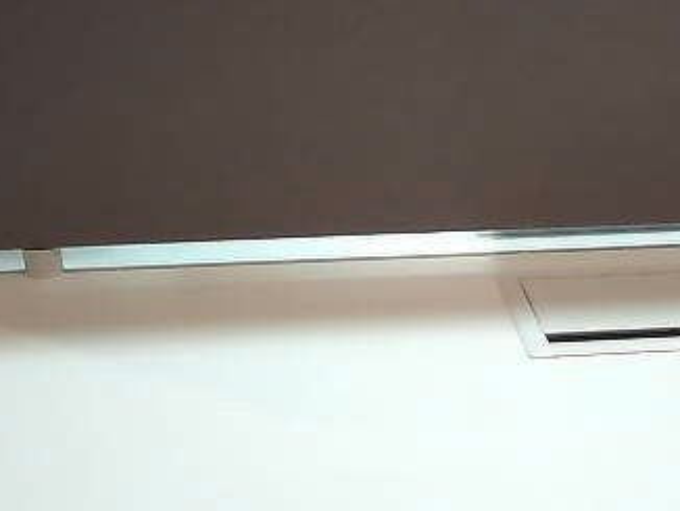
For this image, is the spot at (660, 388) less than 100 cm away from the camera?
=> yes
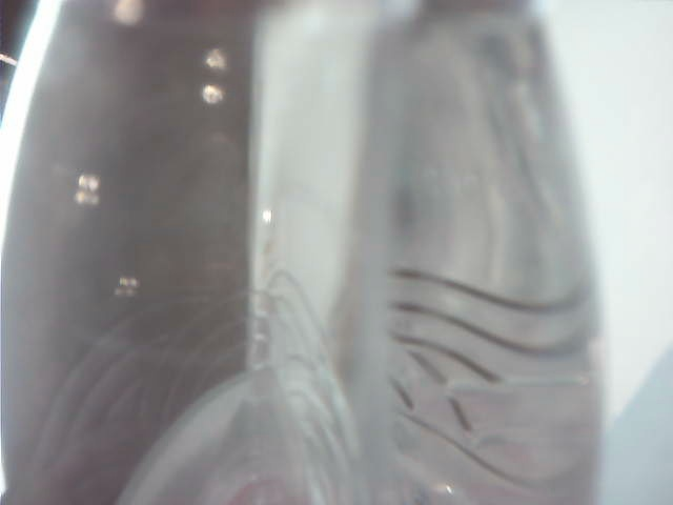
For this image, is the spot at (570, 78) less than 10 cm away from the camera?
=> no
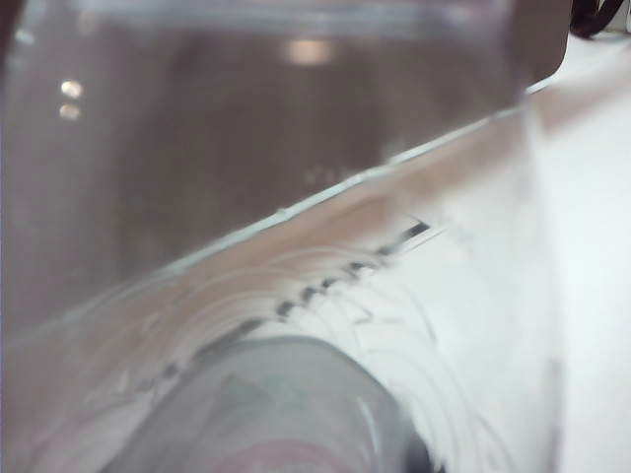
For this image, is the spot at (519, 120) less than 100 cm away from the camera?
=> yes
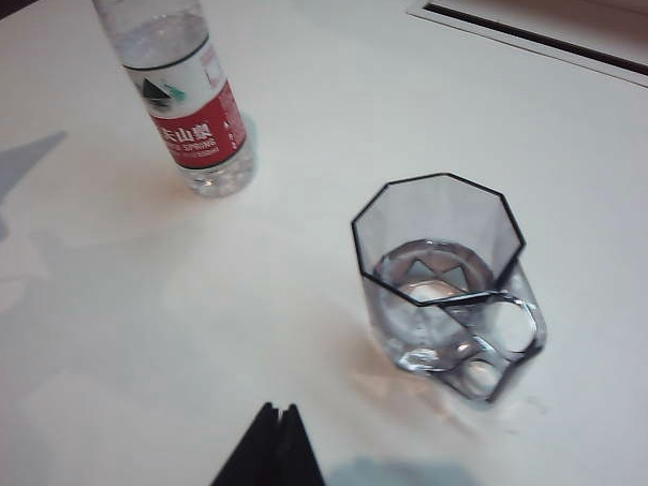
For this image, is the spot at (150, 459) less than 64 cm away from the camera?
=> yes
